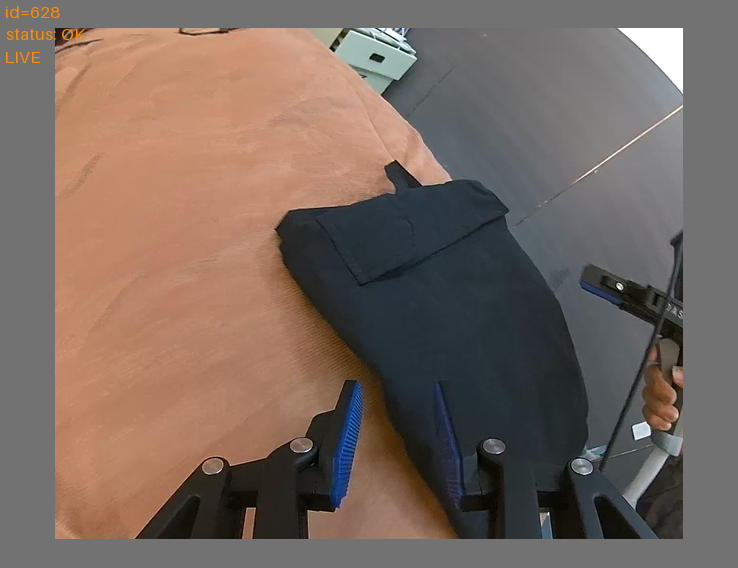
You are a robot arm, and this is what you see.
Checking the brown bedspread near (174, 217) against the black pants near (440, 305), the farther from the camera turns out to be the black pants.
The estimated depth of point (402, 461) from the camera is 15 cm.
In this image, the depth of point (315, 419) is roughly 9 cm.
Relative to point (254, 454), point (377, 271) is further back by 6 cm.
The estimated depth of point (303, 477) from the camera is 7 cm.
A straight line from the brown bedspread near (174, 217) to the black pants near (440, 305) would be 17 cm long.
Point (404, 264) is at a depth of 18 cm.
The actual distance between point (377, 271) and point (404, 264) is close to 2 cm.
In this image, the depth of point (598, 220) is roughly 73 cm.
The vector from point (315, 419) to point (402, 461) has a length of 8 cm.
